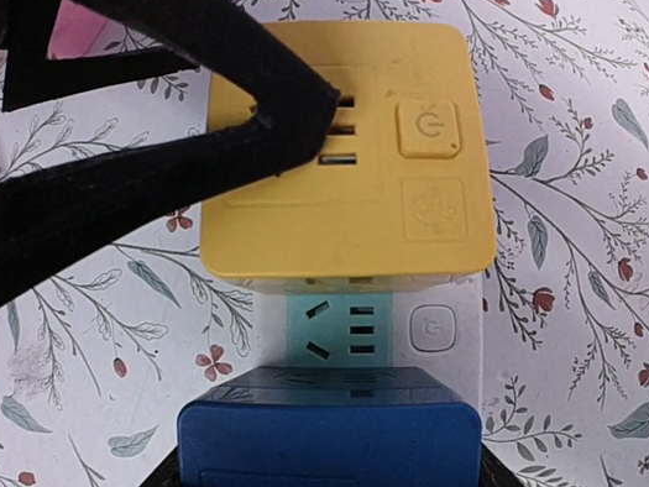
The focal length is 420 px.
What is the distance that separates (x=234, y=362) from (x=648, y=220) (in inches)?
8.41

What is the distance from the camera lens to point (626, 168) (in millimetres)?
179

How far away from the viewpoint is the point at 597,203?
0.175m

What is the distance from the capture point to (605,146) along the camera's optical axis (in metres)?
0.181

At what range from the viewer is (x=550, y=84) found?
0.608ft

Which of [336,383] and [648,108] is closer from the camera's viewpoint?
[336,383]

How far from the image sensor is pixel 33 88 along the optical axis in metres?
0.110

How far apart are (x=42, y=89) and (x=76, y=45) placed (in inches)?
3.72

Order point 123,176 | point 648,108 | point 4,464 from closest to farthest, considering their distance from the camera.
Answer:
1. point 123,176
2. point 4,464
3. point 648,108

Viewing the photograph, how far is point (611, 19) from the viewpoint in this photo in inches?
7.76

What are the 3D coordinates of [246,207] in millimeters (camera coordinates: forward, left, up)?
(81, 15, 7)

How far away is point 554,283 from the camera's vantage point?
0.168 meters

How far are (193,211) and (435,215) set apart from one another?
11.7 cm

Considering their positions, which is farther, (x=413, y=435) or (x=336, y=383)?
(x=336, y=383)

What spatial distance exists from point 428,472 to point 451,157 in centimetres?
6.2

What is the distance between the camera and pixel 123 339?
159mm

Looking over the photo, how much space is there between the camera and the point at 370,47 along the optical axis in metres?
0.086

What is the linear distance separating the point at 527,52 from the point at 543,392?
16.8 cm

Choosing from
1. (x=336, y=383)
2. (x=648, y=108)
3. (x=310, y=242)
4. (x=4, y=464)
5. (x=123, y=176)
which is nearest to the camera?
(x=123, y=176)

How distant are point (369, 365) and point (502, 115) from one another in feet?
0.422

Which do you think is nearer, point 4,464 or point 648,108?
point 4,464

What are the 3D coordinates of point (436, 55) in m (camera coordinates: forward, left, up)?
(0.086, -0.025, 0.042)

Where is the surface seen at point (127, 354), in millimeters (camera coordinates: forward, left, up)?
(158, 82, -46)
